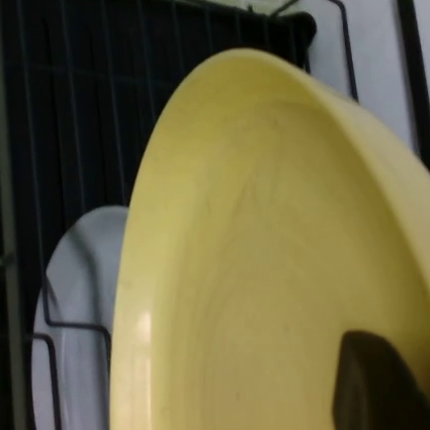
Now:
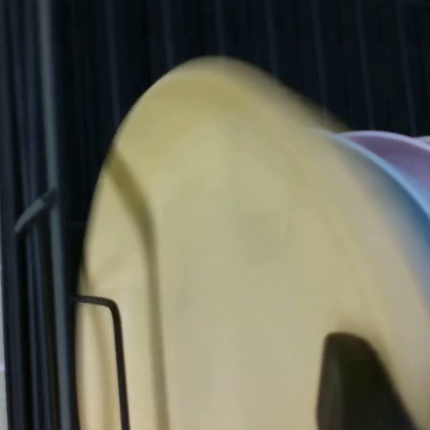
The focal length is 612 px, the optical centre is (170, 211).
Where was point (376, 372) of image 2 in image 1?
on the gripper
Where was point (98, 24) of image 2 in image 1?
[17, 104]
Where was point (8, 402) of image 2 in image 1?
out of view
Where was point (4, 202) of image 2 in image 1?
out of view
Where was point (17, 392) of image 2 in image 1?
out of view
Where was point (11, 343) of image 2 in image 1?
out of view
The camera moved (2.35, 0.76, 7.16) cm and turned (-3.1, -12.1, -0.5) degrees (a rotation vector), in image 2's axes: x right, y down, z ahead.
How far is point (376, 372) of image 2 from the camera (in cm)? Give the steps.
In image 1: it moves with the camera, so can't triangulate
Depth by eye ≈ 9.9 cm
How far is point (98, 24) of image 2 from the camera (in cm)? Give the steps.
In image 1: (17, 104)
Lens distortion: small
Corrected for the turn = (17, 104) rotated by (3.1, 12.1, 0.5) degrees = (149, 72)
Shift in x = 149 − 98 = 51 px
Pixels from centre = 149 − 170 = -21 px
Depth = (focal length × move right − pixels from centre × move ahead) / shift = (612 × 2.35 − (-21) × 7.16) / 51 = (1438.2 − (-150.36)) / 51 = 1588.56 / 51 = 31.1 cm
